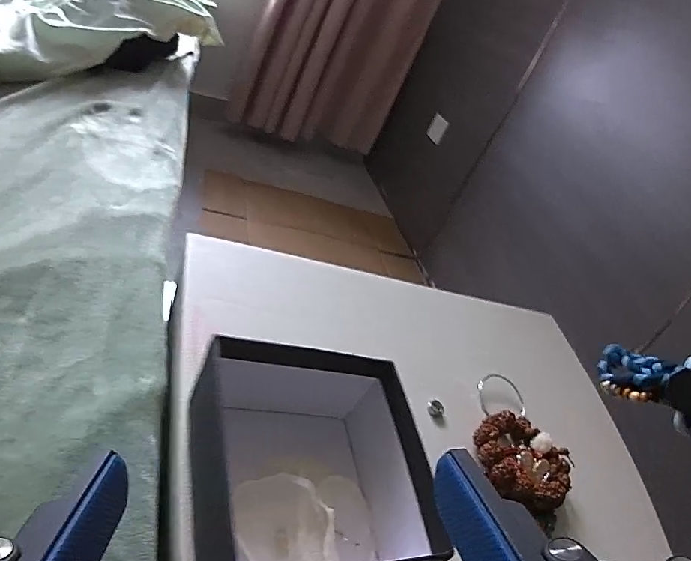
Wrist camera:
- Please compare the spot at [221, 320] and the spot at [58, 39] and say which is nearer to the camera.
= spot at [221, 320]
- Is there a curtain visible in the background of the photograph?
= Yes, a pinkish curtain is visible in the background.
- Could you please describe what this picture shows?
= The picture shows a white tabletop holding an open black box, a small shiny metal object and a brown beaded item with a ring, beside a bed with a green cover and in front of a dark panelled surface and a pink curtain.
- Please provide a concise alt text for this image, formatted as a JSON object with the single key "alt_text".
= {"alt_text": "An open black box with a pale interior on a white tabletop, next to a brown beaded item with a metal ring, with a green-covered bed alongside."}
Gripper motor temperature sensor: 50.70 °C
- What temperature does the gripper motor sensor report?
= 50.70 °C
